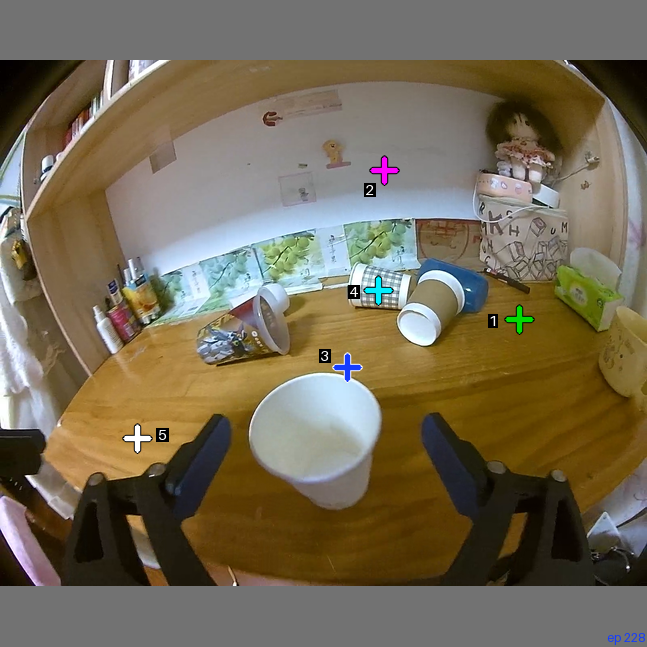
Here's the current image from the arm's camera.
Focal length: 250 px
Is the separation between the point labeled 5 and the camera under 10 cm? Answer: No
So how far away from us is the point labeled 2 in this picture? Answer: Around 41.1 cm
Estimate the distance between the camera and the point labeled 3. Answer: Around 28.7 cm
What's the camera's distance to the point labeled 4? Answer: Around 33.9 cm
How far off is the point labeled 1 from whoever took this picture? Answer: Around 29.2 cm
